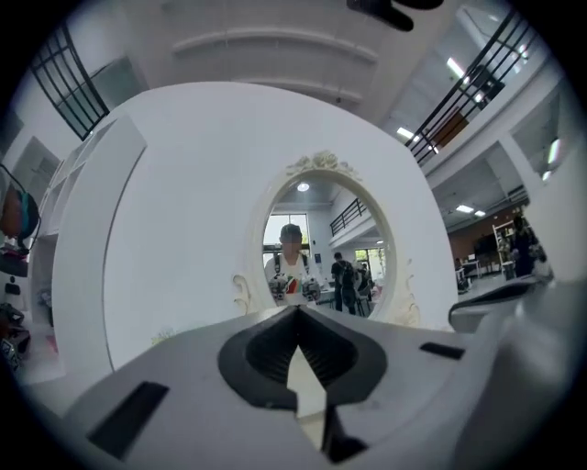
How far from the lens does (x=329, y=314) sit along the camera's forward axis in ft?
0.302

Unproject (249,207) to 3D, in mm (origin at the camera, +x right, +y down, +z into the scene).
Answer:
(-145, -92, 424)

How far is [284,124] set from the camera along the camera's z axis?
1.903 ft

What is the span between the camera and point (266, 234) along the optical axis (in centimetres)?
40.4

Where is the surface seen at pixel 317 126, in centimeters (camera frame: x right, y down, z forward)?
(11.7, -58.1, 61.5)

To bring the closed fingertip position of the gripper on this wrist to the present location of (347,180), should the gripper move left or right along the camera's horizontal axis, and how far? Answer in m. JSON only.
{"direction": "right", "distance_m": 0.199}

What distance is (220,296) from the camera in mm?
340

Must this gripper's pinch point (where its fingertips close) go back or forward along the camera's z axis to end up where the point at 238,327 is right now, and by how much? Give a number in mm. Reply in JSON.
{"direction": "back", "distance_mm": 42}

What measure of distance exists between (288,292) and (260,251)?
0.458ft

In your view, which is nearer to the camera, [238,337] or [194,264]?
[238,337]

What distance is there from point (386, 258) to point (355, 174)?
352 millimetres

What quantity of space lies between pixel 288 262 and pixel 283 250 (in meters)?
0.041

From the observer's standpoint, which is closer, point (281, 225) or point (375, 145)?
point (281, 225)

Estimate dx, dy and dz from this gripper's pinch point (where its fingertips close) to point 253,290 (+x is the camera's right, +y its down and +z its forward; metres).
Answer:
(-0.119, 0.091, 0.233)

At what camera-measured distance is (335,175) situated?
51.1cm

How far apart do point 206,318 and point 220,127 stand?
0.828 meters

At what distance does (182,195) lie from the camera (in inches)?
16.48

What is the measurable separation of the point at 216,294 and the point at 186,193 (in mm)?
378

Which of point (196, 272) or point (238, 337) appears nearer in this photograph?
point (238, 337)

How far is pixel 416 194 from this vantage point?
0.636 meters

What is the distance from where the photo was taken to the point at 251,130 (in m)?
0.542

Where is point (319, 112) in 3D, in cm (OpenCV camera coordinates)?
(15.0, -76.9, 68.6)

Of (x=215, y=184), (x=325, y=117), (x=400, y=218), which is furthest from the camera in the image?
(x=325, y=117)

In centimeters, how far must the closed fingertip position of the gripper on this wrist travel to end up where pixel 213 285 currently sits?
34.8

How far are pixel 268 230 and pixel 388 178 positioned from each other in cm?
63.6

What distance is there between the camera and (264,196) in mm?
425

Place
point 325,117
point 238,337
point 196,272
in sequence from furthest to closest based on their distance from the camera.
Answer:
point 325,117, point 196,272, point 238,337
